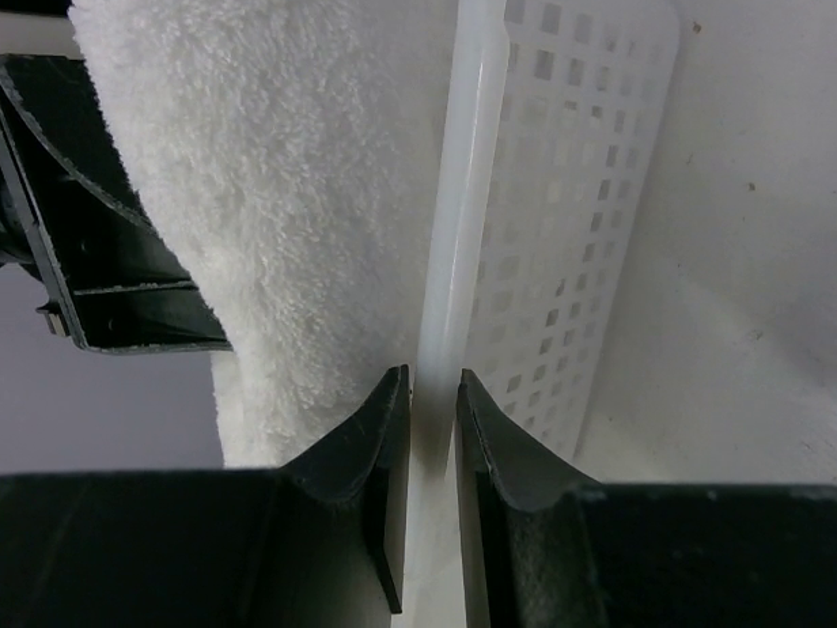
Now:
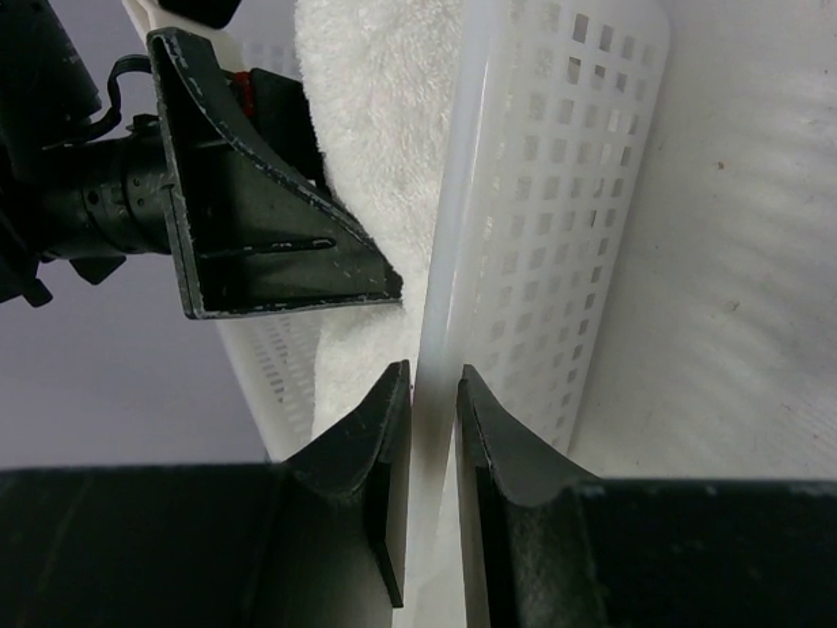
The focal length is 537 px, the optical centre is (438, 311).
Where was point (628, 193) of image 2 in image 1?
[634, 207]
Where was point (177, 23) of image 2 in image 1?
moved
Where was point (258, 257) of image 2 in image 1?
moved
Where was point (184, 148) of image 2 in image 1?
moved
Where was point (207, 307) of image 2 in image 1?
moved
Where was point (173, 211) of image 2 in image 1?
moved
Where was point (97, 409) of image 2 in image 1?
[114, 377]
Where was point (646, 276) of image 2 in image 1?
[648, 292]
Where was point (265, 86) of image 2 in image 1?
moved
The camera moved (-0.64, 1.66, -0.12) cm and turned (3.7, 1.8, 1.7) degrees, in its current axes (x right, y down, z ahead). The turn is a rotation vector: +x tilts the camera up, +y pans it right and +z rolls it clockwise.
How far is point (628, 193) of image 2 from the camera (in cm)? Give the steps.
In image 1: (634, 207)
Lens distortion: small
With the camera's turn undone = (634, 207) rotated by (-3.7, -1.8, -1.7) degrees = (611, 238)
Shift in y = 238 − 193 = 45 px
Pixels from centre = 238 − 311 = -73 px
Depth = (focal length × move down − pixels from centre × move ahead) / shift = (537 × 1.66 − (-73) × (-0.12)) / 45 = (891.42 − 8.76) / 45 = 882.66 / 45 = 19.6 cm
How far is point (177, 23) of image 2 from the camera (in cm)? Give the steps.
In image 1: it moved, so can't triangulate
Estimated depth ≈ 20.6 cm
